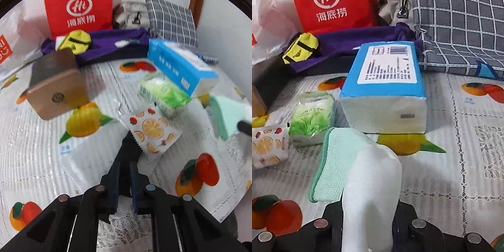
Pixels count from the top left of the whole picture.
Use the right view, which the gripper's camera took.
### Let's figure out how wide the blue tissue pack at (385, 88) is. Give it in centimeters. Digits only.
8.6

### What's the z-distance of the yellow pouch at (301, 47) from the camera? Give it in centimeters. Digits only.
37.1

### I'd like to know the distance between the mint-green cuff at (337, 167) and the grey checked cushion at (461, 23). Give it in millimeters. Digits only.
419

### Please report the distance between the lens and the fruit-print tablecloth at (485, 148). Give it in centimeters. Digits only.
17.8

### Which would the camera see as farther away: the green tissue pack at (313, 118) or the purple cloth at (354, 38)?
purple cloth

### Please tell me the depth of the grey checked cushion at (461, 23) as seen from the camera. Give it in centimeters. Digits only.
32.0

